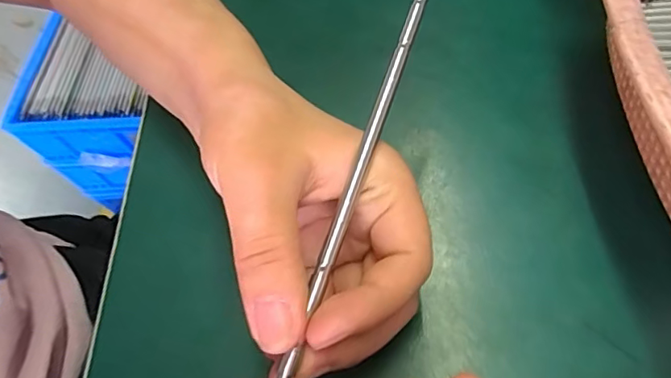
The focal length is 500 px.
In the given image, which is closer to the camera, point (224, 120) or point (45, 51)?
point (224, 120)

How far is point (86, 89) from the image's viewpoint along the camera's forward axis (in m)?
0.88

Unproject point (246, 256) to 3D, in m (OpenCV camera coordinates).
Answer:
(-0.025, 0.019, 0.160)

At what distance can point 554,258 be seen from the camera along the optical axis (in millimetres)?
214

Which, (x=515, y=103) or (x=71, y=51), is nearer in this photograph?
(x=515, y=103)

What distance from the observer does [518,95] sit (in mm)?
260

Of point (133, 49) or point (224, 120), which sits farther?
point (133, 49)

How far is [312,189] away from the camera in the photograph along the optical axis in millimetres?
178

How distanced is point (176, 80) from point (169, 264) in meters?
0.08

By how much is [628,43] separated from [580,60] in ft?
0.31

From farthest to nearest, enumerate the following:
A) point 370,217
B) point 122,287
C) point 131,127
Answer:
point 131,127 > point 122,287 > point 370,217

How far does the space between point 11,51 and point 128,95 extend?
705 millimetres

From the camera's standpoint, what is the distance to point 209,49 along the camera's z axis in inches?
8.30

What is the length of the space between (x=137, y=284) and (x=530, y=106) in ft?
0.69

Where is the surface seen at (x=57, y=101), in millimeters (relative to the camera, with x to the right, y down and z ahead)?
(-430, -145, 877)

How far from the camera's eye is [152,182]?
10.31 inches

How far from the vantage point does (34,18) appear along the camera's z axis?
54.01 inches

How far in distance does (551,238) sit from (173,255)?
0.17m

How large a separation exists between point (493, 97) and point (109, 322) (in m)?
0.21

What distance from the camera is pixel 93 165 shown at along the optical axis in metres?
0.92

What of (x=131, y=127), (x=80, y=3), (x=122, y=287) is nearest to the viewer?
(x=122, y=287)

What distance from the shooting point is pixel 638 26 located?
0.560ft

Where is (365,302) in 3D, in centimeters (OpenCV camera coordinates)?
(1.1, 3.5, 16.0)
